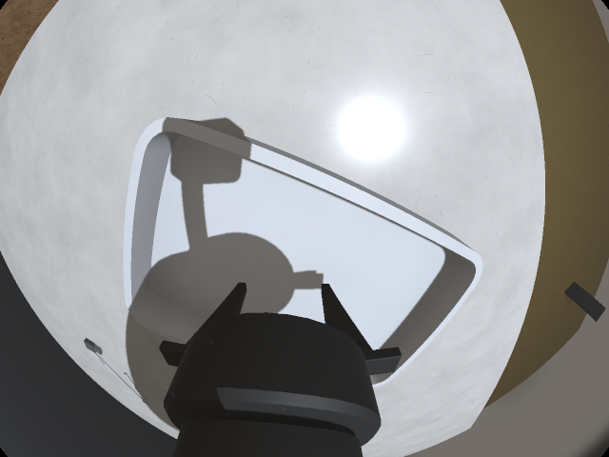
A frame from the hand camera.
Prompt: Identify whichever of the plug @ (x=92, y=347) and the tray @ (x=280, y=242) lies farther from the camera.
Response: the plug

Prompt: Please report the distance between the lens and the point at (x=264, y=22). [centimetres] Roughly is fine.
Response: about 10 centimeters

Prompt: how far away is the plug @ (x=92, y=347) from the tray @ (x=280, y=242)
[centimetres] Roughly is fine.
Response: about 33 centimeters

Prompt: Which one is closer up, the point at (x=459, y=99) or the point at (x=267, y=8)?
Response: the point at (x=267, y=8)

Prompt: Find the distance between the point at (x=395, y=0) and the camera. [centimetres] Roughly is fine.
Response: about 9 centimeters

Prompt: What is the distance between the camera and the point at (x=436, y=363), in centimetres? Roughly is fine.
Response: about 23 centimeters

